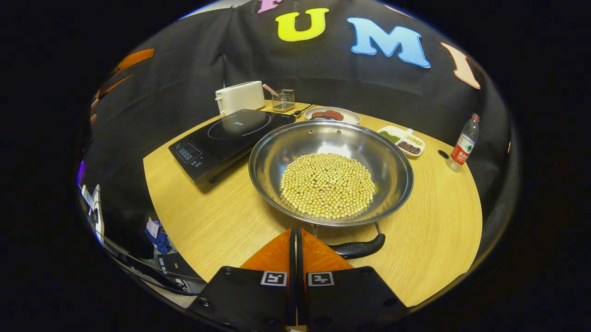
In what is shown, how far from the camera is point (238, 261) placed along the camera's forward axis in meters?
0.16

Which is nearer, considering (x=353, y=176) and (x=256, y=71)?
(x=353, y=176)

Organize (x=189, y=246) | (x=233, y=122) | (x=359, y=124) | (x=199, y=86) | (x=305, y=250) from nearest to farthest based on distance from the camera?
(x=305, y=250) < (x=189, y=246) < (x=233, y=122) < (x=359, y=124) < (x=199, y=86)

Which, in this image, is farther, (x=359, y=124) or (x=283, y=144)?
(x=359, y=124)

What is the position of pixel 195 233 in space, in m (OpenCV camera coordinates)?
(-0.177, 0.126, 0.189)

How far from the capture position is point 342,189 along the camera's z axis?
0.829ft

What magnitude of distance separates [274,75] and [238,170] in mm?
725

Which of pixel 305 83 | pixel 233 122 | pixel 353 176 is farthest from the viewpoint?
pixel 305 83

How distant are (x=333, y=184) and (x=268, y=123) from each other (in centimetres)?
26.7

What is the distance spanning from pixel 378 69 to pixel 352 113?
0.925ft

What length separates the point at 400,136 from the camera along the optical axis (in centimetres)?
40.9

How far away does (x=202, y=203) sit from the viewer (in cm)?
24.2

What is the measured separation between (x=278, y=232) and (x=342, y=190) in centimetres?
13.5

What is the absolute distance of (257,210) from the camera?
0.24 meters

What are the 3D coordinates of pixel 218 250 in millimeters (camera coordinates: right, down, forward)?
(-121, 141, 171)

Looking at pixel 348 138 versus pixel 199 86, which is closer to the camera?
pixel 348 138

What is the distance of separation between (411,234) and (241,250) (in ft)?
0.91

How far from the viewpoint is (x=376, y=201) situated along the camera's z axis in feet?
0.72

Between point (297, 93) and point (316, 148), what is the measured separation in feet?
1.89

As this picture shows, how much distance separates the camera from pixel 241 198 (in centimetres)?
25.4

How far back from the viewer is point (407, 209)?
0.21 meters

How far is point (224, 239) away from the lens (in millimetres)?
189

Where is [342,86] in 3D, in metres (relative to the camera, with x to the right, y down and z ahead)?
(0.214, -0.444, 0.571)
